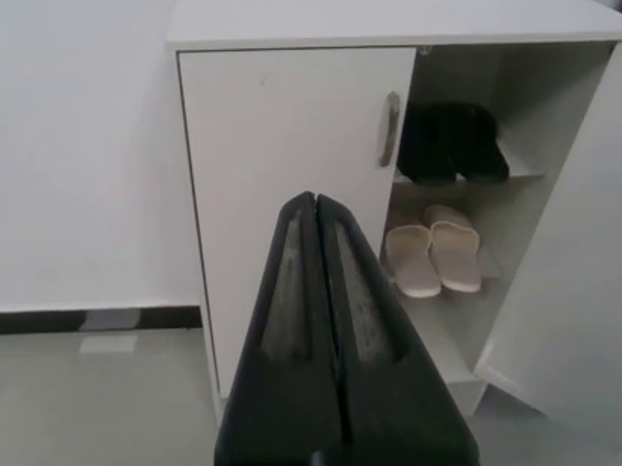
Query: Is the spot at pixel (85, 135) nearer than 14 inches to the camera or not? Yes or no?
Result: no
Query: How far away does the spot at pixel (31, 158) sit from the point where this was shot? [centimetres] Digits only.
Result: 85.0
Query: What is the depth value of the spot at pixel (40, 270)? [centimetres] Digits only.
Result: 102.3
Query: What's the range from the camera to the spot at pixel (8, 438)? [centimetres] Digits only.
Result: 96.8
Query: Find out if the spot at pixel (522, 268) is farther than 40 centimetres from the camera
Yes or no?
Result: yes
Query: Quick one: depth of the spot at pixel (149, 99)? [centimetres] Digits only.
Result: 80.9
